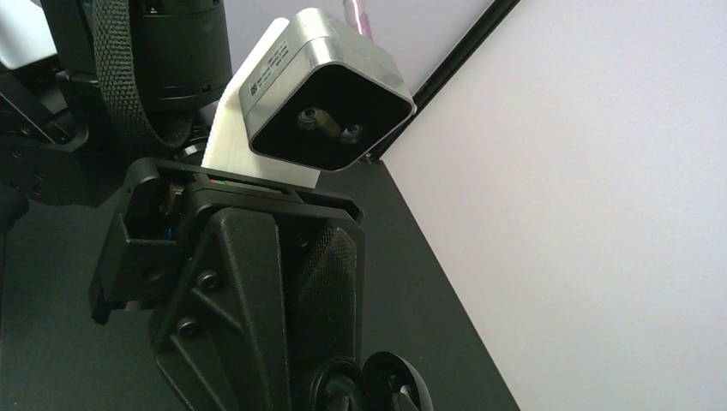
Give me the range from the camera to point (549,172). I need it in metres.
0.679m.
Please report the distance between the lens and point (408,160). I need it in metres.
0.925m.
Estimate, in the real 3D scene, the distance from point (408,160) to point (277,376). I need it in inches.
33.4in.
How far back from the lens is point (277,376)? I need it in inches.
4.1in.
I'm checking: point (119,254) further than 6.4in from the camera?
No.
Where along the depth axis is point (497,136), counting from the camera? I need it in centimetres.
75.6cm.
